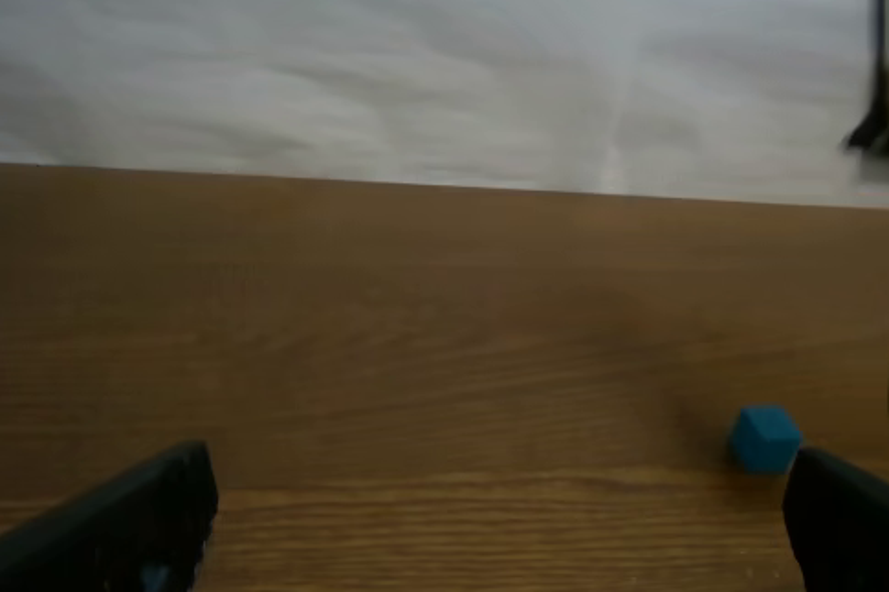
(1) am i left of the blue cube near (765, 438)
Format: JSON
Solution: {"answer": true}
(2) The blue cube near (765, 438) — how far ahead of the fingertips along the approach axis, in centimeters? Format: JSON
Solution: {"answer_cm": 19.1}
